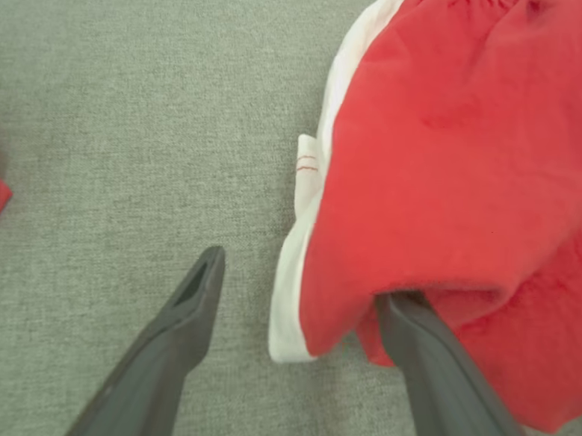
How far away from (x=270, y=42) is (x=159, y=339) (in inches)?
6.76

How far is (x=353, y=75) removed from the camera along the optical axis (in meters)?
0.135

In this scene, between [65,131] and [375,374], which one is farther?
[65,131]

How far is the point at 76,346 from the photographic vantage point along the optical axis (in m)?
0.113

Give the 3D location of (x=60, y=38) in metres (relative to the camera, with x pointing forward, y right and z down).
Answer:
(0.179, -0.116, -0.090)

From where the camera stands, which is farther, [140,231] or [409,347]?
[140,231]

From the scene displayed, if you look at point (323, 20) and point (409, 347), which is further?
point (323, 20)

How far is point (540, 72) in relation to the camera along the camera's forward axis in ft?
0.450

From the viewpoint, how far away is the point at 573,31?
0.473 feet

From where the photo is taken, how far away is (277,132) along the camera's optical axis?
16.2 centimetres

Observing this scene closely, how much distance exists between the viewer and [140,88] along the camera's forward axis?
165 millimetres

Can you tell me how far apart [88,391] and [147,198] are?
67 mm

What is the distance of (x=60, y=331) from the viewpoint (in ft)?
0.374

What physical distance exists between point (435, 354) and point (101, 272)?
0.351ft

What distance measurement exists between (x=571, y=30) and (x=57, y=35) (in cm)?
23.7

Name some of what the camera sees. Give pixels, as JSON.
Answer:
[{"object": "shorts", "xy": [488, 154]}]

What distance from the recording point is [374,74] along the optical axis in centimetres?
13.3

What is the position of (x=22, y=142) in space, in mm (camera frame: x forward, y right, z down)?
(143, -107, -30)
